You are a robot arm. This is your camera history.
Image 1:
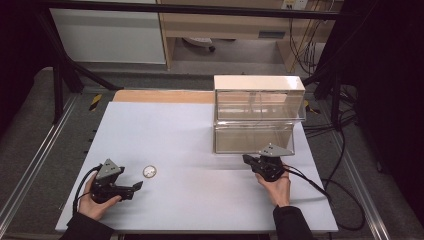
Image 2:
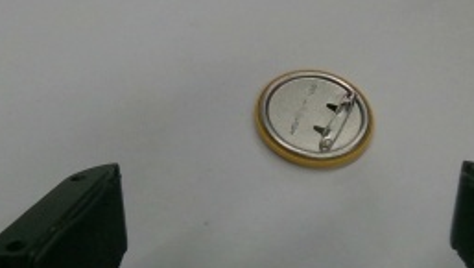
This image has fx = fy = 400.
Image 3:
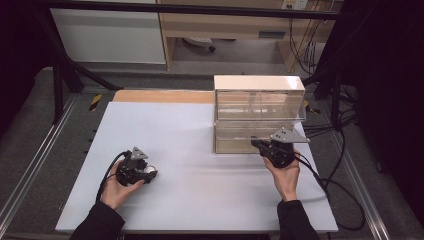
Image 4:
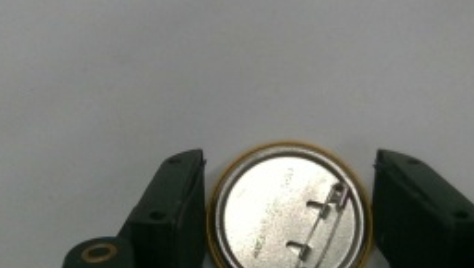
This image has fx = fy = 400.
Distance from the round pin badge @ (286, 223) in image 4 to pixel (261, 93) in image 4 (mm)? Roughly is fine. ~48 mm
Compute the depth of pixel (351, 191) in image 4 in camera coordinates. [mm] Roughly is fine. ~93 mm
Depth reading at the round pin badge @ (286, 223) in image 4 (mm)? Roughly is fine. ~91 mm
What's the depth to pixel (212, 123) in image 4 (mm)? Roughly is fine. ~122 mm
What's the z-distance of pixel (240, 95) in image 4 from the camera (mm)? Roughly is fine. ~125 mm
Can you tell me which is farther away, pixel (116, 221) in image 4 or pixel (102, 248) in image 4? pixel (116, 221) in image 4
